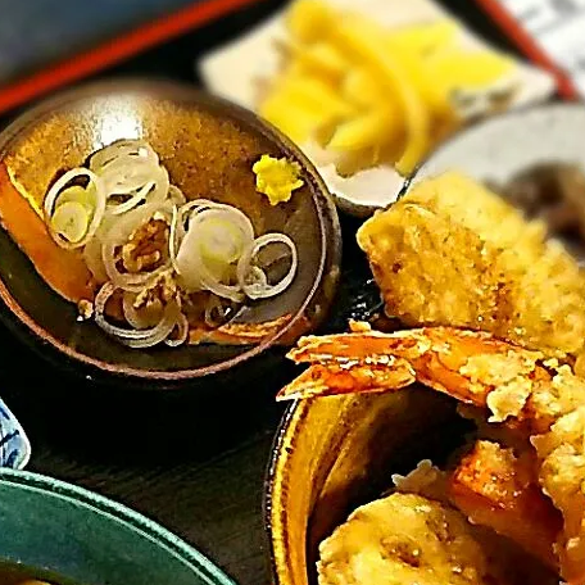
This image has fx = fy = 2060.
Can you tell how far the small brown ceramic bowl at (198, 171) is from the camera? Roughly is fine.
Estimated at 0.55 m.
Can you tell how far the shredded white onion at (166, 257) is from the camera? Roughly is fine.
Estimated at 0.54 m.
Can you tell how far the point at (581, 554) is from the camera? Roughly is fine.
Estimated at 0.45 m.
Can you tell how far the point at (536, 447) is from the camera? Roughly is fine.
Estimated at 0.46 m.
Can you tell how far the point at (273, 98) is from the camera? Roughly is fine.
Estimated at 0.57 m.
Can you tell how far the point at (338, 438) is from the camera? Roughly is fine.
Estimated at 0.48 m.
